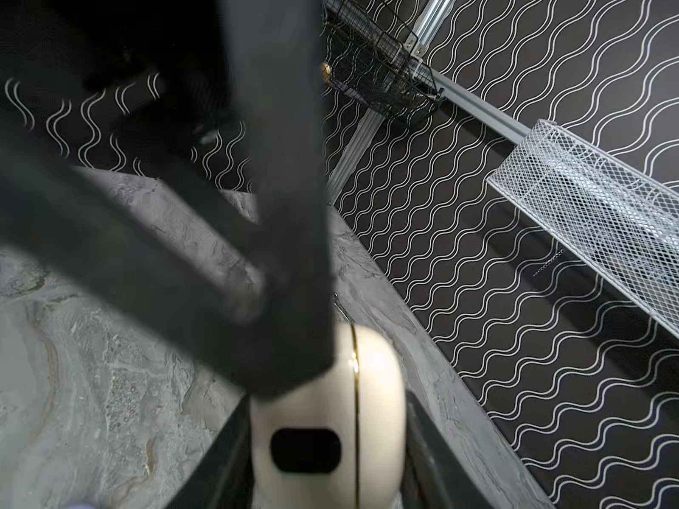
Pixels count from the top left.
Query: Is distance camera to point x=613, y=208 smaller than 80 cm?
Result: yes
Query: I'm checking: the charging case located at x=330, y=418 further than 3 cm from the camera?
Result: yes
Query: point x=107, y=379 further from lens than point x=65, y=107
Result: no
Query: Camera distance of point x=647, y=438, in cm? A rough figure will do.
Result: 46
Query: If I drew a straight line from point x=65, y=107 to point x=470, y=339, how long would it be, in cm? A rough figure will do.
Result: 84
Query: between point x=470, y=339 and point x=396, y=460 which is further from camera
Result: point x=470, y=339
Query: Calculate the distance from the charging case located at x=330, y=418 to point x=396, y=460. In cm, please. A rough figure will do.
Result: 2
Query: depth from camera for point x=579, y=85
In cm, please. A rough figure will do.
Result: 51
